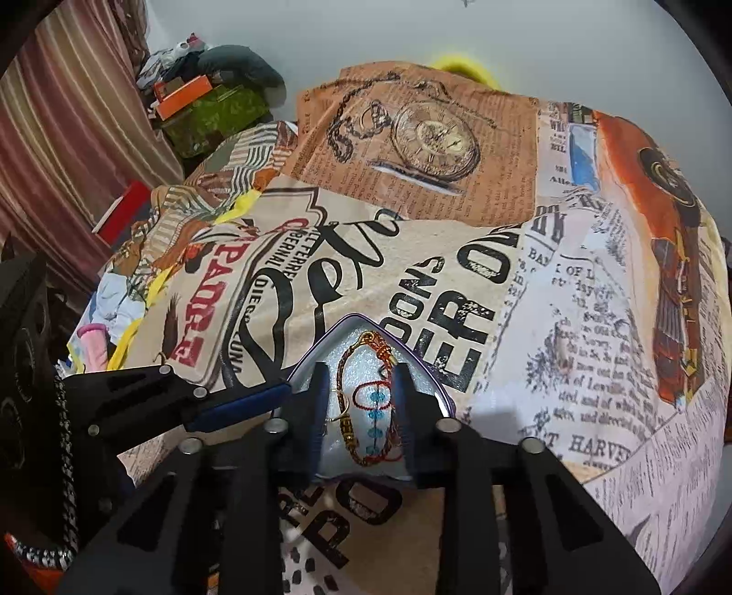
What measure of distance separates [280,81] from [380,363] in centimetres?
158.7

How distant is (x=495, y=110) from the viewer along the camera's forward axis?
1.196ft

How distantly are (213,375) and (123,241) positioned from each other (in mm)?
850

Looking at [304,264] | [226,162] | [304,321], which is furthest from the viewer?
[226,162]

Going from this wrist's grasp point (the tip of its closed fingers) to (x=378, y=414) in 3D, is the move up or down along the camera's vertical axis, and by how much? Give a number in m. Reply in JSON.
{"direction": "down", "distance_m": 0.023}

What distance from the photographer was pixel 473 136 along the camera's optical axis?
1.117 ft

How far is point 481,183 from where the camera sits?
32.8 centimetres

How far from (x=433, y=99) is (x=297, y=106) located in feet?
0.73

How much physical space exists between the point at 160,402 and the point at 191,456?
2.52 inches

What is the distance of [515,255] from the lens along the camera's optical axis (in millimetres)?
186

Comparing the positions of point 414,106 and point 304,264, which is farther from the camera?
point 414,106

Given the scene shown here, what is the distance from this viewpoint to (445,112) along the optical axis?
0.34 metres

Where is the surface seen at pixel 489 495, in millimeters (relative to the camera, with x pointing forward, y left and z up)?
(48, -30, -44)

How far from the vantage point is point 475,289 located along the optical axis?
181 millimetres

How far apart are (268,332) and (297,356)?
28 millimetres

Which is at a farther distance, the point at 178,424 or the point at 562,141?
the point at 562,141

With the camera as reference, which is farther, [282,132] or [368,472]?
[282,132]

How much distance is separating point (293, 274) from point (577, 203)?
0.30 m

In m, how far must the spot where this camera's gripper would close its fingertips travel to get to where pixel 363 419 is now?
0.03

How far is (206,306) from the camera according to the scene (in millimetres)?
213

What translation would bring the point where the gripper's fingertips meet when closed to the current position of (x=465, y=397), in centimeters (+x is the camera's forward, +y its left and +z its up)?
(2.4, -6.4, -2.0)

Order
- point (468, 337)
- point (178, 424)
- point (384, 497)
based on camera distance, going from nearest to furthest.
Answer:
point (178, 424) < point (384, 497) < point (468, 337)

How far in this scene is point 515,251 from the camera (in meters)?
0.19

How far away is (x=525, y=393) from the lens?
0.465ft

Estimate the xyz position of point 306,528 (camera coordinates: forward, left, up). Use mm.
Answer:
(133, 31, -140)

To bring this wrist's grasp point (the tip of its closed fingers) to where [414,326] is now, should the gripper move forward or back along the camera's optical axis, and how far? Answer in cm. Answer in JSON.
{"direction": "forward", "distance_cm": 5.1}

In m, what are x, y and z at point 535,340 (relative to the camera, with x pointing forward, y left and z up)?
(0.157, -0.117, -0.025)
